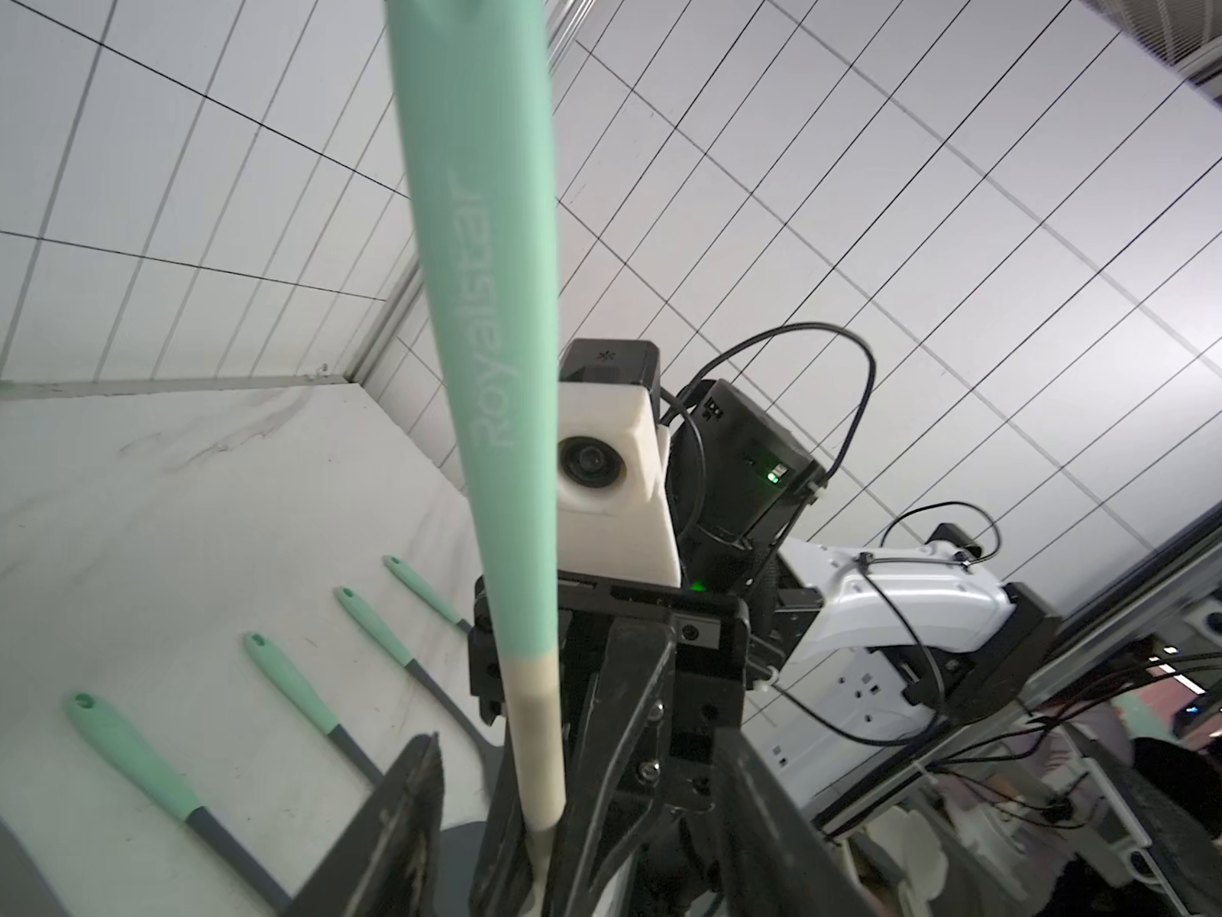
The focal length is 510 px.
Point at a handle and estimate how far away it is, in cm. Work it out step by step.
Location: (95, 717)
Edge pixels: (70, 695), (190, 812)
Size in the image = √((190 - 70)² + (812 - 695)²) = 168 px
True size ≈ 10.7 cm
Depth = focal length · true size / size in the image = 510 · 10.7 / 168 = 32.5 cm
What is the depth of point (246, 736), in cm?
39.2
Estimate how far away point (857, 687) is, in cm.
43.7
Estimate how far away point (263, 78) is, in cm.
47.5
